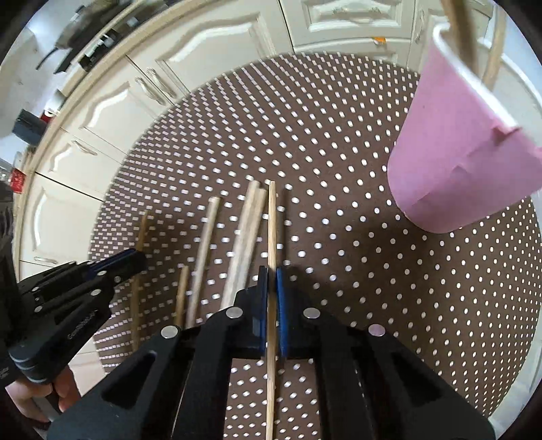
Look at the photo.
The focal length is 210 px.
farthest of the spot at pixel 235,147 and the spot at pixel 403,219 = spot at pixel 235,147
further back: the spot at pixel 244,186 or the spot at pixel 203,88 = spot at pixel 203,88
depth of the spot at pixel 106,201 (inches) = 8.4
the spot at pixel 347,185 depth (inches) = 5.4
